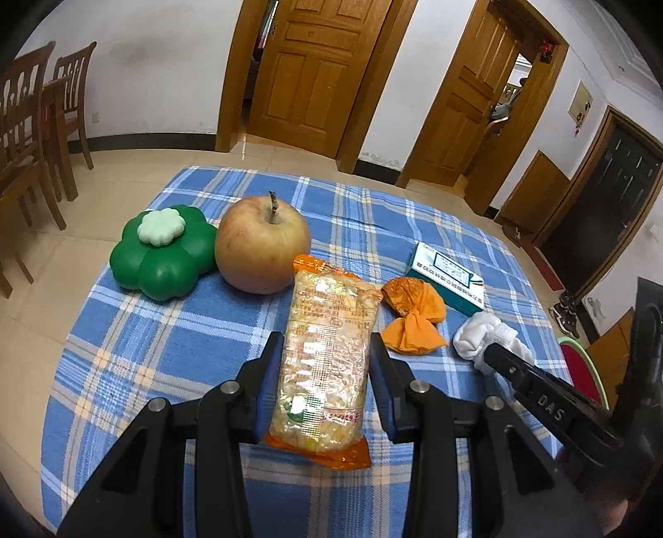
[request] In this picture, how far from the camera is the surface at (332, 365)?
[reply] 101mm.
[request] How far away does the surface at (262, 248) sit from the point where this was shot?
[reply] 150mm.
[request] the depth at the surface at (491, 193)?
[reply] 1911mm.
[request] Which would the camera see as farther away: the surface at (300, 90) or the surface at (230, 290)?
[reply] The surface at (300, 90).
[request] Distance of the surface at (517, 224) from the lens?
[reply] 2111mm.
